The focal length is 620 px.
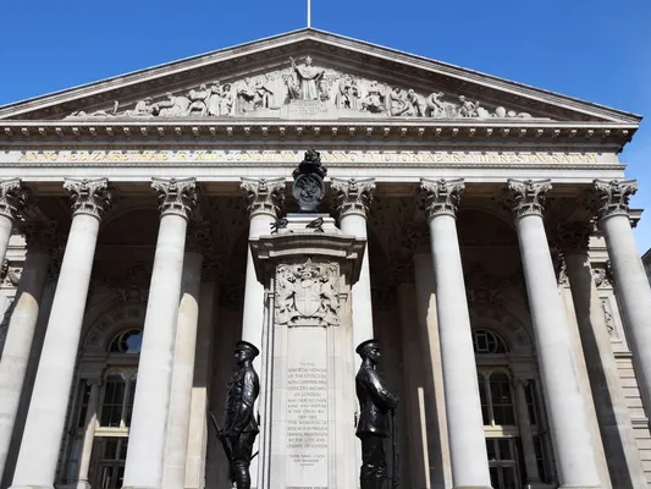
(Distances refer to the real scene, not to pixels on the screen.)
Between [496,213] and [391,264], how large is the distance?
17.6 feet

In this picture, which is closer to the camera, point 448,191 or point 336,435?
point 336,435

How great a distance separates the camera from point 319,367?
8.93m

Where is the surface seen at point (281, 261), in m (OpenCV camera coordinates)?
(-0.68, 0.26, 9.57)

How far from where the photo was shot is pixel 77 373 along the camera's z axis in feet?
91.1

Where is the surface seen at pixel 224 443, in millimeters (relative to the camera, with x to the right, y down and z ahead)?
(-1420, 2779, 8605)

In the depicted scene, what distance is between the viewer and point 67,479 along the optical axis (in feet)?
83.8

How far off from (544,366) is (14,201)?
20111 mm

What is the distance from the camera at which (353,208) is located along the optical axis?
22745 mm

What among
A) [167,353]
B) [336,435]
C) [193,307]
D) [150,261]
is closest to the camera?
[336,435]

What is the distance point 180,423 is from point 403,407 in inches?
412

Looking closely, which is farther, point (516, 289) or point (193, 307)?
point (516, 289)

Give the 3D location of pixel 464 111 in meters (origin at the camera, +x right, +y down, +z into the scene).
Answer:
(5.59, -5.33, 24.90)

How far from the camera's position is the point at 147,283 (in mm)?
29235

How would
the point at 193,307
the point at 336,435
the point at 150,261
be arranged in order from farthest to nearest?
1. the point at 150,261
2. the point at 193,307
3. the point at 336,435

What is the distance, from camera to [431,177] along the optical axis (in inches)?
929

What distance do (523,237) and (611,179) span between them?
14.3 feet

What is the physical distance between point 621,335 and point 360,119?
1645cm

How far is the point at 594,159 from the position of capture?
24334mm

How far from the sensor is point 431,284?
2579cm

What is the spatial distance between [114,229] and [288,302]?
2210 centimetres

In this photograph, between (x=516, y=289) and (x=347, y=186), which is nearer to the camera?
(x=347, y=186)

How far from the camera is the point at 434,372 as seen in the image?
24.5 metres
